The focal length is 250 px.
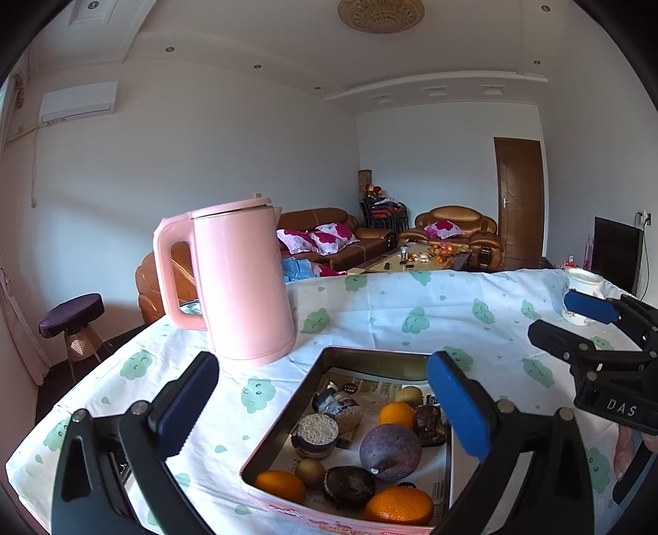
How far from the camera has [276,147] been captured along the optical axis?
2.929 m

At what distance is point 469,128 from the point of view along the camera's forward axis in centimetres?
313.2

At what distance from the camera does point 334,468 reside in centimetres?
15.8

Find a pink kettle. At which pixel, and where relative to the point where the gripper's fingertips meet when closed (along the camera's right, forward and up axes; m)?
(242, 284), offset (-0.102, 0.184, 0.030)

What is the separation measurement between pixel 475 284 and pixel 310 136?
12.220ft

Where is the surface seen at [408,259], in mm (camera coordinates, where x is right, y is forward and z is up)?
(719, 2000, 180)

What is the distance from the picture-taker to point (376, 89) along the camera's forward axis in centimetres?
305.4

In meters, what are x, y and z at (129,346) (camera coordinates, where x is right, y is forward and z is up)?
(-0.336, 0.333, -0.113)

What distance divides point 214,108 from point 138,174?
115.9 centimetres

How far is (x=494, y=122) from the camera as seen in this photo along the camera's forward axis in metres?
2.829

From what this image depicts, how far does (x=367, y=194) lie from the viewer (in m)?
4.205

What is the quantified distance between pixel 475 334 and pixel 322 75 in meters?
3.801

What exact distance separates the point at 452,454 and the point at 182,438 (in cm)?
17.9

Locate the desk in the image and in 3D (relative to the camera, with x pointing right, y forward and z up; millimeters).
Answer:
[370, 312], at (86, 442, -55)

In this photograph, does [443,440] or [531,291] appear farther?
[531,291]

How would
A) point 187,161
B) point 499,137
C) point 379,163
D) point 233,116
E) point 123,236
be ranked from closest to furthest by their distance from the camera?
point 123,236, point 187,161, point 233,116, point 499,137, point 379,163

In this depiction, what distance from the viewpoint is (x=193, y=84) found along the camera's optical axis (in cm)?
183.8

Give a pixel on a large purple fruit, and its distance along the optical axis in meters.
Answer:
(389, 451), 0.148 meters

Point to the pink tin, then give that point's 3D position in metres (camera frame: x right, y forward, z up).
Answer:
[283,436], at (-0.036, 0.204, -0.146)

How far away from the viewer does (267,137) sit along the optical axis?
2.774m

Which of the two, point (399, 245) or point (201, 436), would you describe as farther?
point (399, 245)
